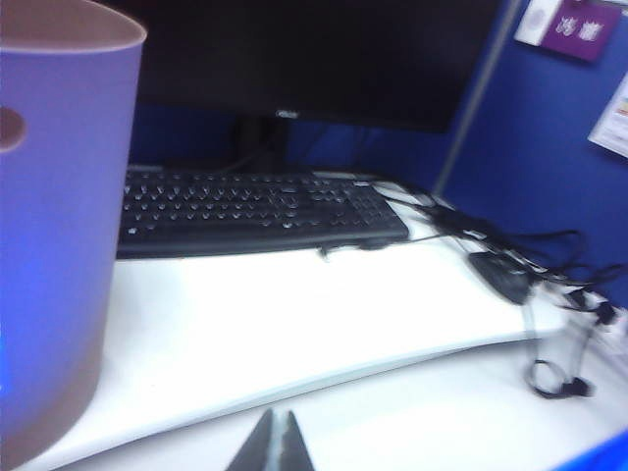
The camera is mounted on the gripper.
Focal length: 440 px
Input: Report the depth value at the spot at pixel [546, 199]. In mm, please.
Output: Its depth is about 825 mm.
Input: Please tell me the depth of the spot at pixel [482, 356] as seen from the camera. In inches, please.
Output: Maybe 22.2 in.
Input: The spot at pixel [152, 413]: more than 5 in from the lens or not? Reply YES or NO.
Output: YES
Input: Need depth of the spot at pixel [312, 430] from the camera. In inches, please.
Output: Approximately 15.9 in.
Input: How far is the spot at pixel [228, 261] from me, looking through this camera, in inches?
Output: Maybe 19.5 in.
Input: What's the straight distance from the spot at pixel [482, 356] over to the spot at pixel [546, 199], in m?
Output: Estimated: 0.401 m.
